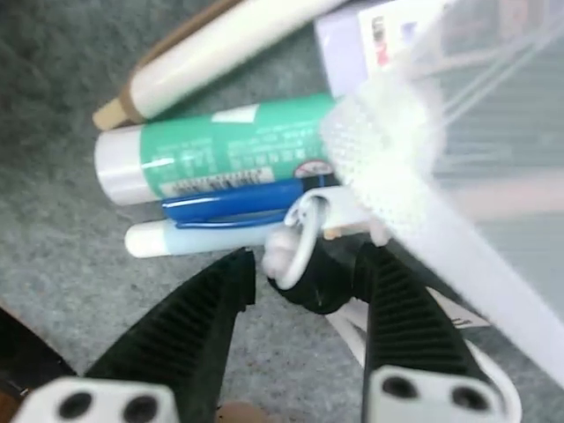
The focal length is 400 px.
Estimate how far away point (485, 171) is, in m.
0.107
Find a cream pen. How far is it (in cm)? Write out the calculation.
Position in the image: (228, 52)
Edges: (193, 17), (227, 73)
Apparent size = sqrt((227 - 193)**2 + (73 - 17)**2) = 66 px
Real size ~ 1.4 cm
Depth = focal length * real size / apparent size = 400 * 1.4 / 66 = 8.5 cm
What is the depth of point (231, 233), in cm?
11.4
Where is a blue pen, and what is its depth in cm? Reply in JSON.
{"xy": [228, 206], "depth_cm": 10.6}
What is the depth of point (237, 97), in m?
0.101
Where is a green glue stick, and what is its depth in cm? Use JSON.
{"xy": [221, 159], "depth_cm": 9.2}
